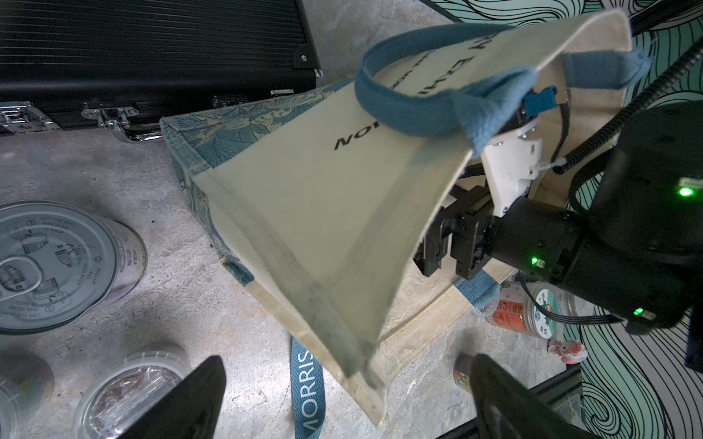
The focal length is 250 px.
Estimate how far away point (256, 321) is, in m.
0.272
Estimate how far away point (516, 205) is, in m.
0.210
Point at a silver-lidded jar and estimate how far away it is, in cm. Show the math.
Pixel: (71, 255)
Opposite edges: (73, 207), (73, 319)
Size in pixels = 319 - 207 = 112 px
Physical size ≈ 6.6 cm
Depth = focal length * physical size / size in pixels = 250 * 6.6 / 112 = 14.7 cm
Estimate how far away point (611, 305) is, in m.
0.164
